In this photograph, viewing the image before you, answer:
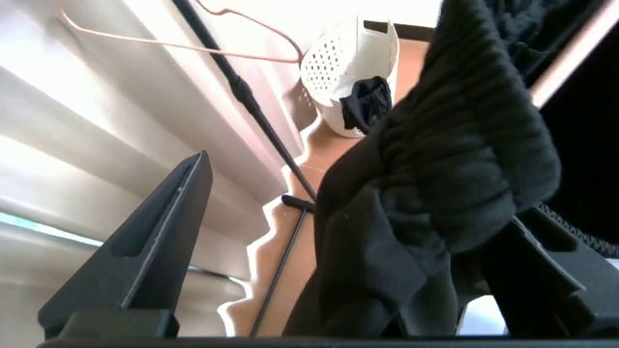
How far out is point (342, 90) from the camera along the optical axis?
1.476 m

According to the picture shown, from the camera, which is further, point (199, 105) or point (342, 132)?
point (342, 132)

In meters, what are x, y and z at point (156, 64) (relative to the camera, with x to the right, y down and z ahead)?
(-0.344, -0.251, 0.708)

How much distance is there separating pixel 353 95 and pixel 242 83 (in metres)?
0.578

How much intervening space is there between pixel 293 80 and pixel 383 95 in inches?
13.96

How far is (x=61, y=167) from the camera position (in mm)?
624

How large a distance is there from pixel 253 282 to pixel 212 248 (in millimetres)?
311

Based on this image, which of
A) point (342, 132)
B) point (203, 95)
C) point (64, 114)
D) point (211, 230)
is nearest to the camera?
point (64, 114)

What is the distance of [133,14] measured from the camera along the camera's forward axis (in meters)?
0.626

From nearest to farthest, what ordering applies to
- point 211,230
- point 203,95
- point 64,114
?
point 64,114 < point 203,95 < point 211,230

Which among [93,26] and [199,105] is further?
[199,105]

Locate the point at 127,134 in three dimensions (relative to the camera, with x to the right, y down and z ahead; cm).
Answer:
(-39.9, -8.8, 69.0)

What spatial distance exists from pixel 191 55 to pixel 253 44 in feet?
0.768

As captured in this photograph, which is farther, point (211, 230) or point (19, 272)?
point (211, 230)

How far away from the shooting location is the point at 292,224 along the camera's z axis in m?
1.379

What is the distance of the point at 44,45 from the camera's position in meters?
0.529

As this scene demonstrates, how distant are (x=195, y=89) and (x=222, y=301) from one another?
844 millimetres

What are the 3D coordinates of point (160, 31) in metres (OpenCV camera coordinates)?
(-0.325, -0.315, 0.686)

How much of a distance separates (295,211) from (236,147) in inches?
18.53

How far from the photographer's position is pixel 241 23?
0.878 meters

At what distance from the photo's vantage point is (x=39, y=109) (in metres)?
0.542

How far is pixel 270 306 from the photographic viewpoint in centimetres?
126.1

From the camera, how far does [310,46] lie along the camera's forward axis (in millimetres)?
1261
